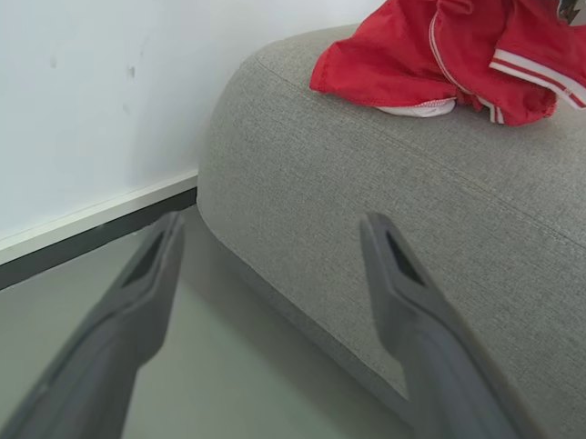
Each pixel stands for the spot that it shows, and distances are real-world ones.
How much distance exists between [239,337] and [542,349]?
1.142 feet

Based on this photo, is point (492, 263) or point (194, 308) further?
point (194, 308)

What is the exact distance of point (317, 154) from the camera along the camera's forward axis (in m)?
0.414

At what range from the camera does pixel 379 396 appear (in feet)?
1.545

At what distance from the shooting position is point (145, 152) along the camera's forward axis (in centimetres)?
59.8

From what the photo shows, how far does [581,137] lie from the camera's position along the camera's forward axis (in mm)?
403

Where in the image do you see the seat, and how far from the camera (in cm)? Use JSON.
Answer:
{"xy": [504, 246], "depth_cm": 34.7}

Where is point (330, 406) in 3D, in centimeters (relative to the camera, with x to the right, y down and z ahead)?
(4.5, 22.3, 52.8)

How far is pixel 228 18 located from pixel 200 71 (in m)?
0.079

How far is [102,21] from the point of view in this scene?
0.450 m

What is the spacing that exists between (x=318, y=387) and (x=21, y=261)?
15.71 inches

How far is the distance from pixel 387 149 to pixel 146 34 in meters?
0.314

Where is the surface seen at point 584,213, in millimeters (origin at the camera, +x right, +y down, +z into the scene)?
(221, -5, 341)

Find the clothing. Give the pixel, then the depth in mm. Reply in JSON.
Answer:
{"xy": [469, 38], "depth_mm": 353}

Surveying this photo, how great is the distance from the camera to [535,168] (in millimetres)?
364

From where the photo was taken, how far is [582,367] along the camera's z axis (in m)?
0.329

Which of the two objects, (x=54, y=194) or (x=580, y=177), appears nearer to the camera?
(x=580, y=177)

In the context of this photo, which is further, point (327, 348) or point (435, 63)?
point (327, 348)

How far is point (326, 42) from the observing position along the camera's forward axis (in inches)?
18.93
